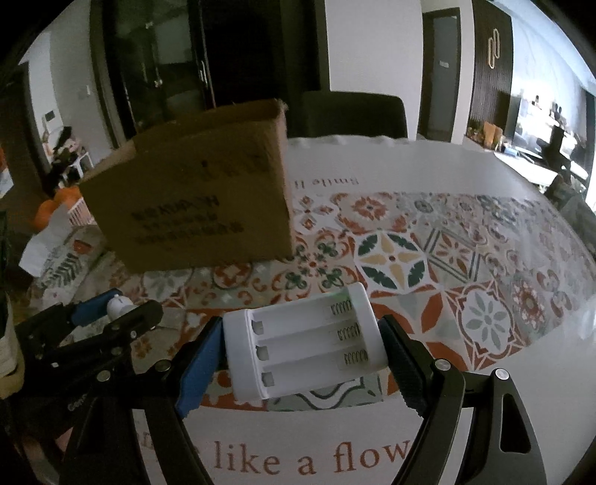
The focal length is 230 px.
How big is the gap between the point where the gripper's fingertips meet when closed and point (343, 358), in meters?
0.038

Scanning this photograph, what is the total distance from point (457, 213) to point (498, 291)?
0.153m

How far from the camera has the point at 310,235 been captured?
11.18 inches

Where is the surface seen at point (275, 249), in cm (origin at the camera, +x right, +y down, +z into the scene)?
(-2.8, -0.8, 24.3)

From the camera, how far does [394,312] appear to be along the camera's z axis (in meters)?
0.202

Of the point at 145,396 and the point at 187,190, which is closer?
the point at 145,396

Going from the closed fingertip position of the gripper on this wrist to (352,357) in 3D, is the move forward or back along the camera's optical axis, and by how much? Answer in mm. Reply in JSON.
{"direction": "back", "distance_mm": 32}

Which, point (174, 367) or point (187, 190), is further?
point (187, 190)

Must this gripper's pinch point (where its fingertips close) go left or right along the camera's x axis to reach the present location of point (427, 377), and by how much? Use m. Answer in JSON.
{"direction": "right", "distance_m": 0.043}

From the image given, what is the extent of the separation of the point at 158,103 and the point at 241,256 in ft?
5.376

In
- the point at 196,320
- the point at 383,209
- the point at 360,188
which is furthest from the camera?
the point at 360,188

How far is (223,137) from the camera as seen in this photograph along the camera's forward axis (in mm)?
148

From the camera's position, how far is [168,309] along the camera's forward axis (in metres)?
0.220

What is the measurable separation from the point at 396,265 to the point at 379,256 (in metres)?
0.023

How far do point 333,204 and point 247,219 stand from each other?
0.157 metres

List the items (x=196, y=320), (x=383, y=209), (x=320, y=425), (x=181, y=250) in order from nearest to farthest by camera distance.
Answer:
(x=320, y=425)
(x=196, y=320)
(x=181, y=250)
(x=383, y=209)

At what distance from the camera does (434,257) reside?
244 millimetres

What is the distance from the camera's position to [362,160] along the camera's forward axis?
1.426 feet

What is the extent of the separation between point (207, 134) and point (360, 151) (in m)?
0.409

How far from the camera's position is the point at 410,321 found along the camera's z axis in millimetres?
194

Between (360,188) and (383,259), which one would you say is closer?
(383,259)

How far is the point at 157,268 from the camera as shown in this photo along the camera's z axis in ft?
0.820

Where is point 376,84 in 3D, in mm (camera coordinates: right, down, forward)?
(447, -1033, 1034)

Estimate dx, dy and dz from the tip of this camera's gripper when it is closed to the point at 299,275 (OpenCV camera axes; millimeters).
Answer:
(-3, -18, 112)

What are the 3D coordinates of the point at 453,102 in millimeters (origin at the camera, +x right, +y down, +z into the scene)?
(1844, -1875, 1840)

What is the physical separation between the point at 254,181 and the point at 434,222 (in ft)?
0.829

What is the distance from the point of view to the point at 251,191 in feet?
0.612
